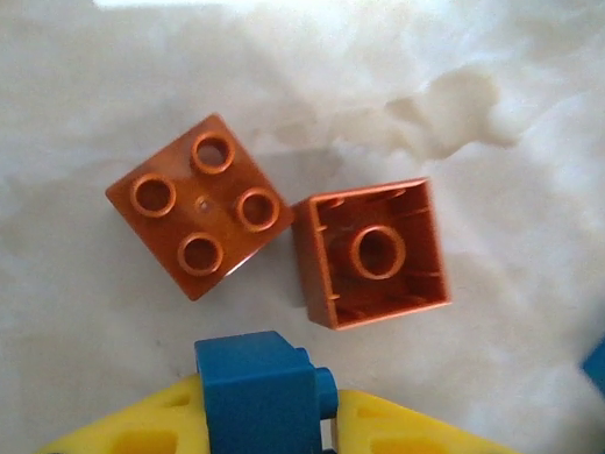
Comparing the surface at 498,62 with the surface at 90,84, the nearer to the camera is the surface at 90,84.
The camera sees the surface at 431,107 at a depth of fifteen centimetres.
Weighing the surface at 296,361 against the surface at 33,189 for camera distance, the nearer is the surface at 296,361.
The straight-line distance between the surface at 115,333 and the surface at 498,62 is fourteen centimetres.
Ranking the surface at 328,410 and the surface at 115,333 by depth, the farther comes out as the surface at 115,333.
